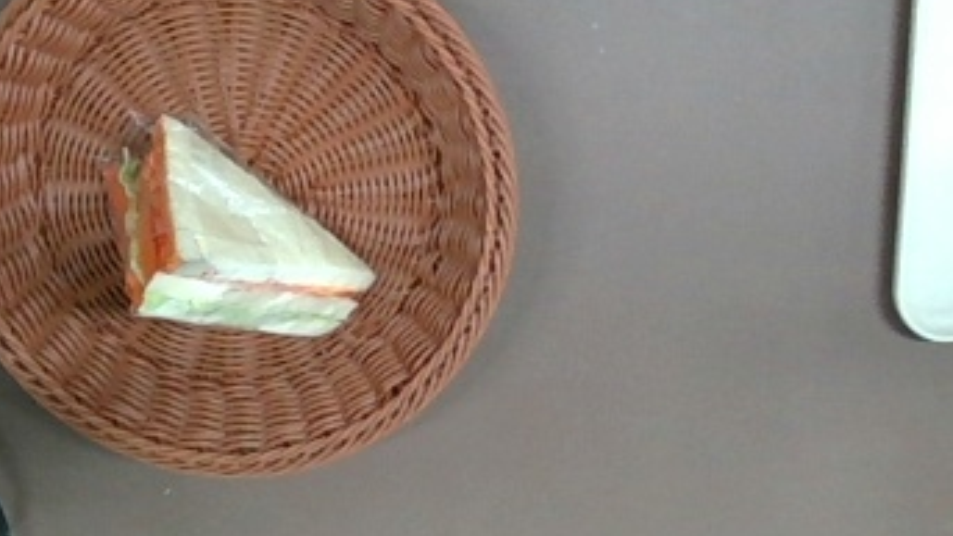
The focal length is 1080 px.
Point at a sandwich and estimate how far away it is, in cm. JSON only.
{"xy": [218, 251], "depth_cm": 49.3}
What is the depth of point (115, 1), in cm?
54.6
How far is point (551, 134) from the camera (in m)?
0.608
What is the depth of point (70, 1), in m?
0.533
